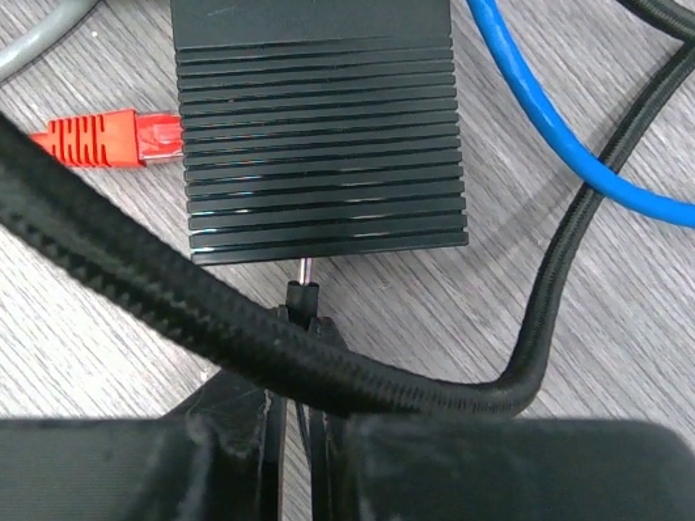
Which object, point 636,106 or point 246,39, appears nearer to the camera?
point 246,39

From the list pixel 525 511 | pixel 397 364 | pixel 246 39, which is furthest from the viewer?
pixel 397 364

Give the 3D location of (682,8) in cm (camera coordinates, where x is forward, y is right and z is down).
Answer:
(15.6, 8.9, -6.7)

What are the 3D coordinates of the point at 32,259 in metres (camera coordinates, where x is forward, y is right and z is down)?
(0.149, -0.087, 0.000)

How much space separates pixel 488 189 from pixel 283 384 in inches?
4.61

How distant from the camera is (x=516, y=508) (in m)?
0.032

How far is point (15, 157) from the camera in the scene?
0.045 metres

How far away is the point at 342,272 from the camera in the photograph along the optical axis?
0.160 metres

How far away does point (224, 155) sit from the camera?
0.127m

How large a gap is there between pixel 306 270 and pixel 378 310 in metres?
0.029

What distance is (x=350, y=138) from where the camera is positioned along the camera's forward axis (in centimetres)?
13.1

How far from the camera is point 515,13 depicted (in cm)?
16.6

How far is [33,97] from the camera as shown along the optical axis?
0.491ft

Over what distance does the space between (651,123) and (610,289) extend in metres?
0.050

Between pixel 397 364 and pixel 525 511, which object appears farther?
pixel 397 364

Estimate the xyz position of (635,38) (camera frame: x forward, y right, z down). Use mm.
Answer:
(170, 84, -65)

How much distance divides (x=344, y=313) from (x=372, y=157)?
48 millimetres

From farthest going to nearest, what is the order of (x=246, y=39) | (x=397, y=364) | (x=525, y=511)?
1. (x=397, y=364)
2. (x=246, y=39)
3. (x=525, y=511)

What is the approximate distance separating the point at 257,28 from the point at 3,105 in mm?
77

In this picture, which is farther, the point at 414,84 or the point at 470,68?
the point at 470,68

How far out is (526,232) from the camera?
0.166 metres

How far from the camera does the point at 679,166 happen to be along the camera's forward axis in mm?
171

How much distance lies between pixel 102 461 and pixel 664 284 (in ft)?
0.574
